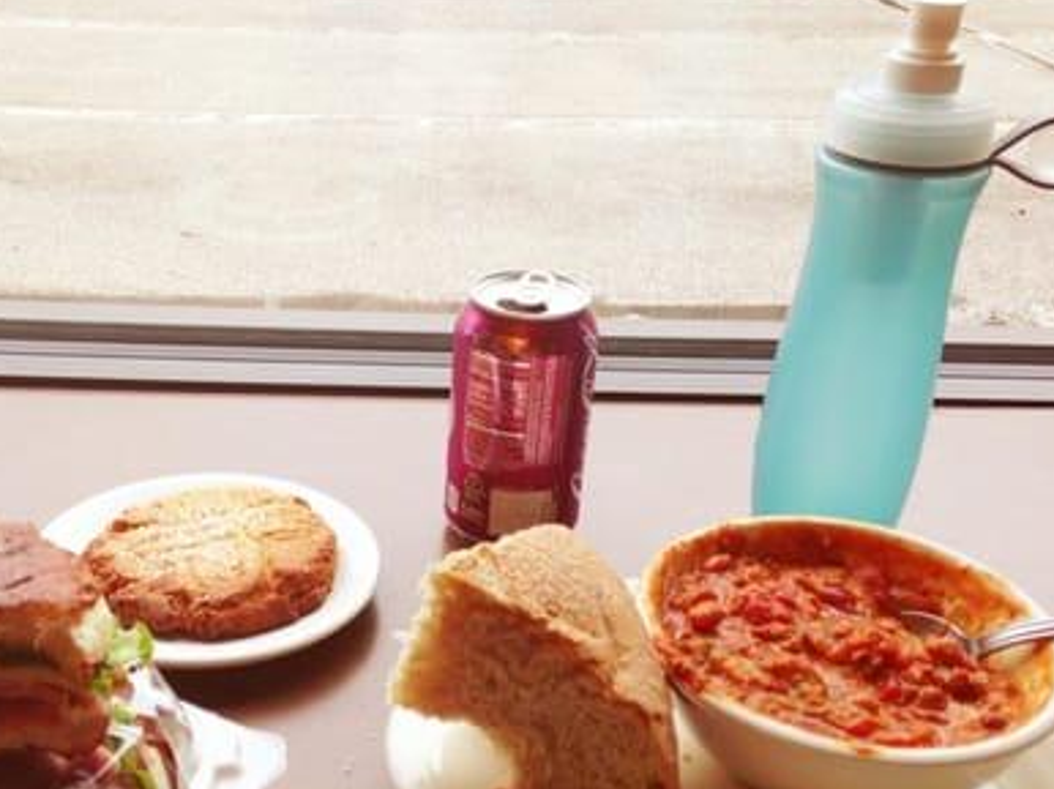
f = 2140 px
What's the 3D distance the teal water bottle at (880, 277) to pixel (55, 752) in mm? 404 mm.
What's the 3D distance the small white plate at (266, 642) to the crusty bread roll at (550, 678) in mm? 148 mm.
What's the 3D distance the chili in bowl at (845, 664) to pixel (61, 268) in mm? 587 mm.
